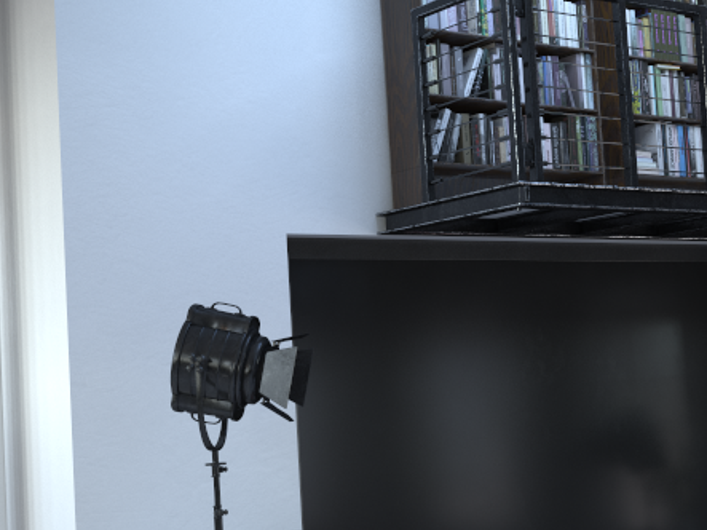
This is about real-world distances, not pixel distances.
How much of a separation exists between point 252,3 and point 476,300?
1735mm

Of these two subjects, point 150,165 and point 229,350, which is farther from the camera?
point 150,165

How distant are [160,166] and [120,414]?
0.98 metres

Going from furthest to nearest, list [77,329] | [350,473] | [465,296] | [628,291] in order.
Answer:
[628,291] > [465,296] > [350,473] > [77,329]

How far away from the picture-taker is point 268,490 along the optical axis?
5.73 m

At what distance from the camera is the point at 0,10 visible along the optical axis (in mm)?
5879

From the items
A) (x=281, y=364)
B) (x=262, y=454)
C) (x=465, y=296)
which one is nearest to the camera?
(x=281, y=364)

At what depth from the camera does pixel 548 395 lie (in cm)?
680

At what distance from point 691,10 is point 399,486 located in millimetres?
2450

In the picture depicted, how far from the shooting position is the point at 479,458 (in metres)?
6.51

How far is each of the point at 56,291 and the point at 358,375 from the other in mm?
1430

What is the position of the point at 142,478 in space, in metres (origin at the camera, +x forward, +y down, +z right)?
(5.43, 0.81, -0.80)

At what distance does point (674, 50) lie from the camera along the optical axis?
275 inches

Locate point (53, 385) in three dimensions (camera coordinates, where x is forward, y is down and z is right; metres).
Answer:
(5.43, 0.46, -1.13)

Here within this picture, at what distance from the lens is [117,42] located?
5562mm

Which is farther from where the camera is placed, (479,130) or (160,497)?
(479,130)

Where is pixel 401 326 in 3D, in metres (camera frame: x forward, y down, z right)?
(6.34, 0.28, 0.22)

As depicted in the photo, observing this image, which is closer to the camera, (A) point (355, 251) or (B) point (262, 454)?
(B) point (262, 454)

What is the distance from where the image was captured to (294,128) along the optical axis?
5.99m

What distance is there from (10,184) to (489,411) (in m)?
2.39

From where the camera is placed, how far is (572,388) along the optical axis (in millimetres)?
6890

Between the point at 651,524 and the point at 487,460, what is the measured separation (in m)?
1.13

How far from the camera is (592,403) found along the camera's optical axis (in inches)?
274
